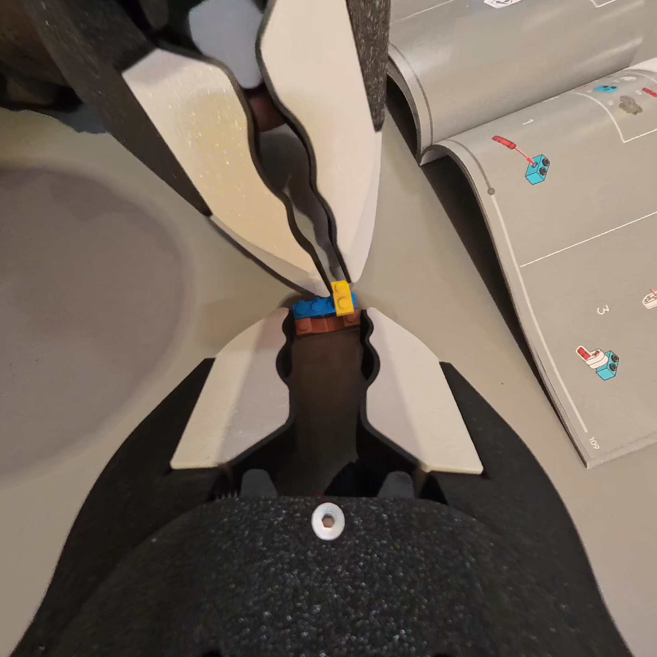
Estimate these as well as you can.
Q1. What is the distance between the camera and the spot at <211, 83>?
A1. 7.9 cm

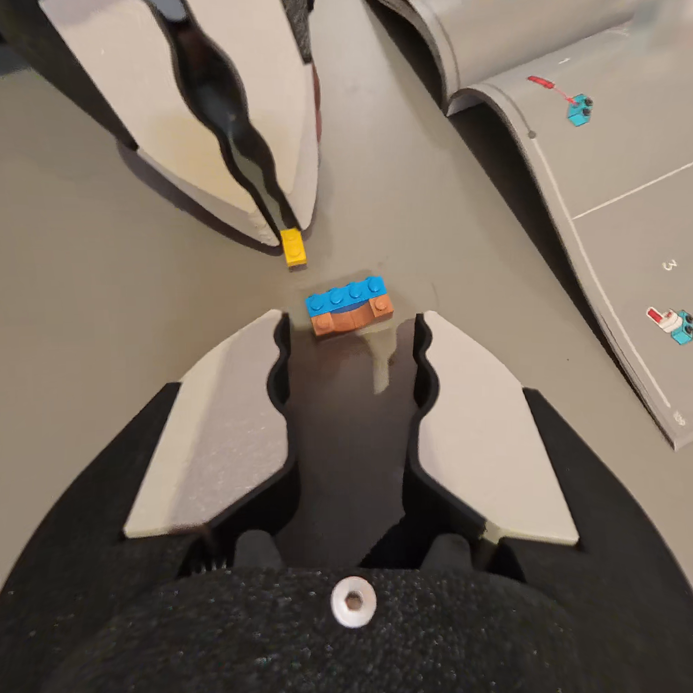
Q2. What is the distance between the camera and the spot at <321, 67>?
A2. 19.6 cm

